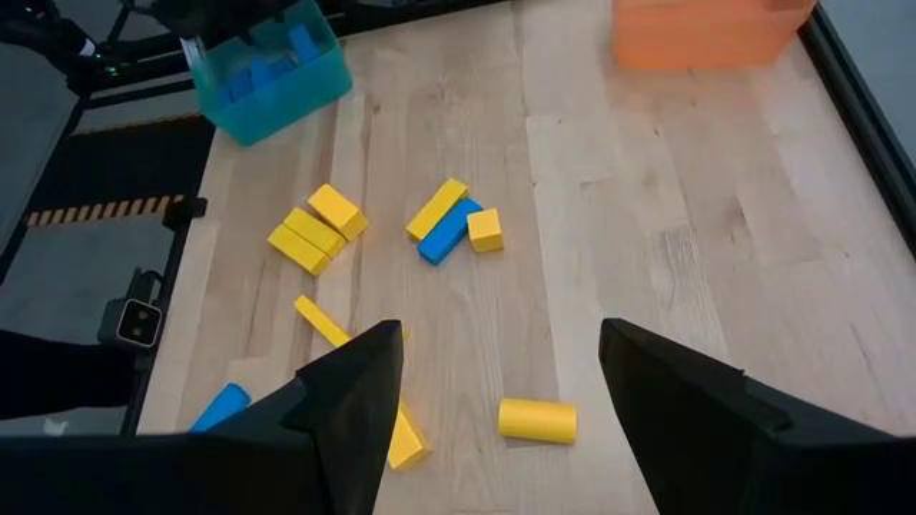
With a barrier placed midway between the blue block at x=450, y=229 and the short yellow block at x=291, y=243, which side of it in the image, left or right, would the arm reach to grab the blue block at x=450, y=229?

Right.

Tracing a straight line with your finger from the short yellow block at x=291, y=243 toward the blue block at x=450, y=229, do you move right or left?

Right.

